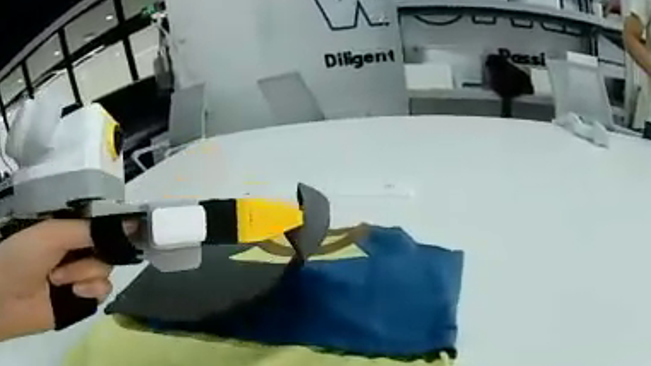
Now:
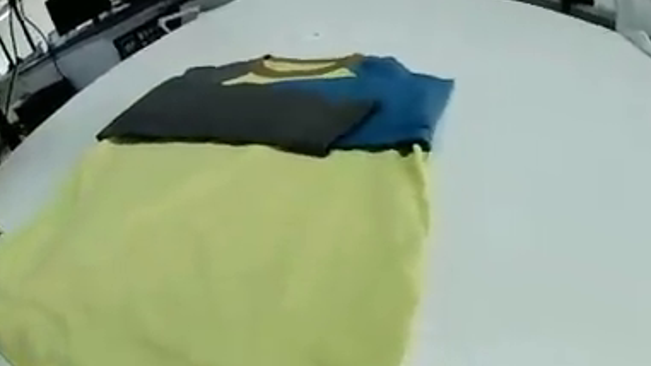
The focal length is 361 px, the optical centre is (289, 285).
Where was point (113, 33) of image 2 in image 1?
hidden
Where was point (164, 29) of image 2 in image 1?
[139, 165]
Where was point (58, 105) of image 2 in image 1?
hidden
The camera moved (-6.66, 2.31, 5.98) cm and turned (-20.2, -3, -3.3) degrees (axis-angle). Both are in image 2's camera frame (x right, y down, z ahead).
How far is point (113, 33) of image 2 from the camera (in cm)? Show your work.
Same point in image 1: hidden, so can't triangulate
Depth by eye ≈ 155.5 cm
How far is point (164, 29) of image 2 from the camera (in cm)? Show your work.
Same point in image 1: (139, 165)
Lens distortion: too large to triangulate
Depth by eye ≈ 175.9 cm
